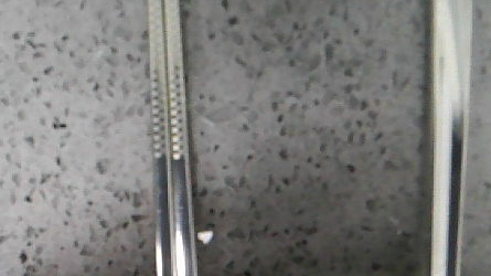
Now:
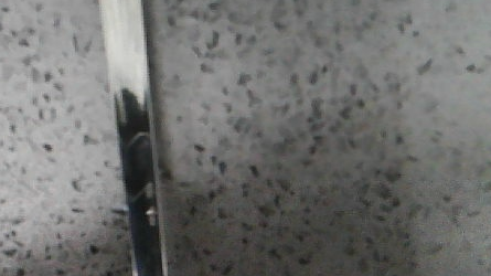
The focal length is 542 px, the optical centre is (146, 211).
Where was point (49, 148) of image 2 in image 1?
[355, 169]
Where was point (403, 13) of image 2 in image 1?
out of view
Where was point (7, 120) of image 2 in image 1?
[322, 140]
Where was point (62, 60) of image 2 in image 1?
[382, 92]
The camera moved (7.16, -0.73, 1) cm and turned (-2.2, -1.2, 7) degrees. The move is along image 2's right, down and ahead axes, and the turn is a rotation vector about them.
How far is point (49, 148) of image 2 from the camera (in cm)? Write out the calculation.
Same point in image 1: (355, 169)
Lens distortion: small
Corrected for the turn = (355, 169) rotated by (2.2, 1.2, -7) degrees = (361, 121)
Parallax in x = 361 - 49 = 312 px
Pixels from centre = 361 - 146 = 215 px
Depth = (focal length × move right - pixels from centre × move ahead) / parallax = (542 × 7.16 - 215 × 1) / 312 = (3880.72 - 215) / 312 = 3665.72 / 312 = 11.7 cm
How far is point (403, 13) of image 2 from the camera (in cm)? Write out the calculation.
Same point in image 1: out of view, so can't triangulate
Depth by eye ≈ 11.5 cm
